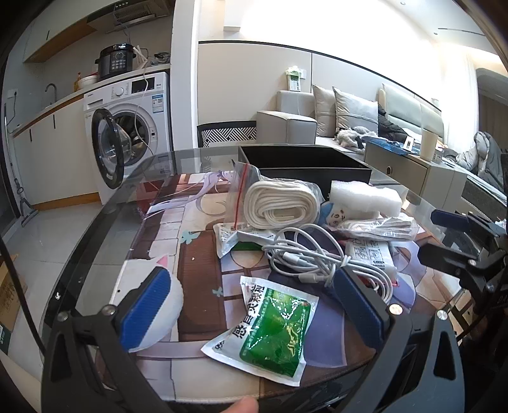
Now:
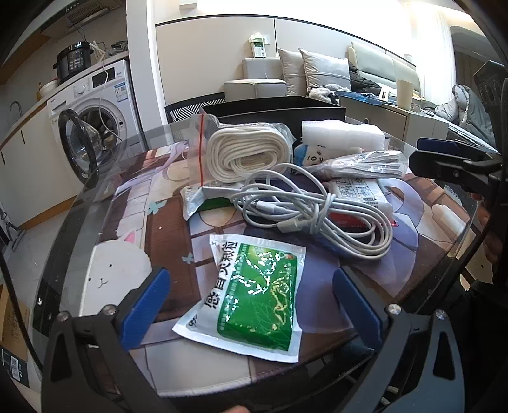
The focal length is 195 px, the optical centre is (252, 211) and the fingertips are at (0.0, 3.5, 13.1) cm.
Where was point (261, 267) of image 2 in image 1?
[282, 310]
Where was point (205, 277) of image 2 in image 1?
[232, 310]
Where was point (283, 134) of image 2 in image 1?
[314, 193]
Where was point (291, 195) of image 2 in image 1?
[314, 255]
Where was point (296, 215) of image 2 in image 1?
[315, 269]
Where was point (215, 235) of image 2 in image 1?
[244, 277]
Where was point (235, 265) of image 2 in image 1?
[261, 306]
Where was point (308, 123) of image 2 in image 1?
[337, 183]
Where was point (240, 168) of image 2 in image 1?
[272, 218]
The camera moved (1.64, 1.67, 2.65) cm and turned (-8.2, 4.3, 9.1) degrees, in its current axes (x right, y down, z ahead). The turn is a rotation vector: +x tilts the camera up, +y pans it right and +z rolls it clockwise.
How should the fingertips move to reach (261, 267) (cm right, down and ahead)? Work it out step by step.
Match in image 1: (282, 310)
Lens distortion: too large to triangulate
Depth by eye: about 11.7 cm
Right of the camera = (x - centre x) * depth / focal length = (261 - 252) * 11.7 / 195 = 0.5 cm
Down from the camera = (y - centre y) * depth / focal length = (267 - 211) * 11.7 / 195 = 3.4 cm
Offset = (right, down, depth) - fingertips = (0.5, 3.4, 11.7) - (0.0, 3.5, 13.1) = (0.5, -0.1, -1.4) cm
Between the fingers? yes
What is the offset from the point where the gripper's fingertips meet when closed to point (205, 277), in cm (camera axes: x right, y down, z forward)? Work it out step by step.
Match in image 1: (232, 310)
Lens distortion: too large to triangulate
Depth by eye: about 12.7 cm
Right of the camera: about -3.3 cm
Down from the camera: about 4.6 cm
Offset = (right, down, depth) - fingertips = (-3.3, 4.6, 12.7) - (0.0, 3.5, 13.1) = (-3.3, 1.1, -0.4) cm
Between the fingers? maybe
